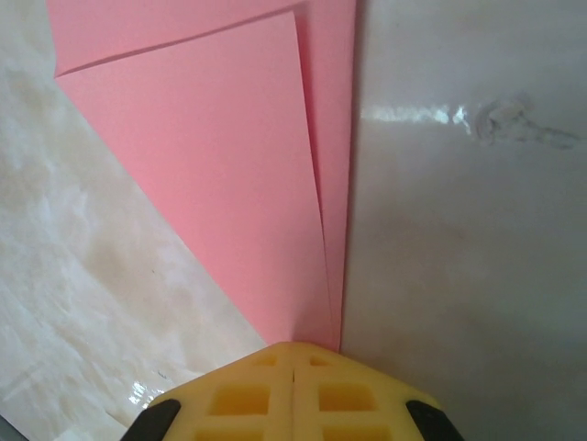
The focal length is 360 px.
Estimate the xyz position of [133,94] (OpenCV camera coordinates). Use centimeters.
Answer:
(-4.4, -3.5, 9.8)

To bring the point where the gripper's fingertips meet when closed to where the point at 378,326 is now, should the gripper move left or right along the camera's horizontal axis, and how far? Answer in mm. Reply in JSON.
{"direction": "right", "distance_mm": 18}

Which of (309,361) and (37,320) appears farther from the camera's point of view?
(37,320)

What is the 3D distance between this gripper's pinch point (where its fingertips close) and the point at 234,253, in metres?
0.03

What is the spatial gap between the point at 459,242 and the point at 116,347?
0.14 metres

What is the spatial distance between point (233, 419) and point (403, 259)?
42 mm

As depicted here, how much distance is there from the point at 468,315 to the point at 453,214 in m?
0.02

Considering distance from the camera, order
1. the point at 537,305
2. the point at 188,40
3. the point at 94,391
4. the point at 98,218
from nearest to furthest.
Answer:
the point at 537,305
the point at 188,40
the point at 98,218
the point at 94,391

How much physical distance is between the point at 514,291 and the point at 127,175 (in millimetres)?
104

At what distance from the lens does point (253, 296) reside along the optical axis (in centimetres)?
9.5

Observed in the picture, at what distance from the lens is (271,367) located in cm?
7.6

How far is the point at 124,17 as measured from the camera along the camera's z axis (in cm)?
9.1

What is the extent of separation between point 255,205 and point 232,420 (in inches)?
1.80

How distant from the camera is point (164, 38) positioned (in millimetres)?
86

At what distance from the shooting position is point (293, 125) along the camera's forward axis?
74 mm

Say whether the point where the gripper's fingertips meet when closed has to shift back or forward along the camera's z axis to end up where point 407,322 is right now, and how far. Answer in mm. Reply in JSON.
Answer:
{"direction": "back", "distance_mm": 19}

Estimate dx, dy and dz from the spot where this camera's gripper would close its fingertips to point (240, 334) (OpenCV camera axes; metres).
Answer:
(-0.016, -0.004, 0.010)

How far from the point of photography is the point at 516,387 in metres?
0.07

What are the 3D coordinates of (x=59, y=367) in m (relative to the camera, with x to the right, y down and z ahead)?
(-0.121, 0.074, 0.184)

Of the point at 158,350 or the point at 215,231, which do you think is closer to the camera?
the point at 215,231

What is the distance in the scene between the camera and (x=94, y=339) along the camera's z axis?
0.15 m

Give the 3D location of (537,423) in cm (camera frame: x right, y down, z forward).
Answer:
(4.5, 3.7, 6.6)

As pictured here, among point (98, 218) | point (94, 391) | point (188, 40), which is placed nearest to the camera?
point (188, 40)

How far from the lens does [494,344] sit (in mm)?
67

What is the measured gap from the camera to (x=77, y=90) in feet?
0.36

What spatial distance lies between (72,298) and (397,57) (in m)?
0.16

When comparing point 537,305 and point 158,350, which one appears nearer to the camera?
point 537,305
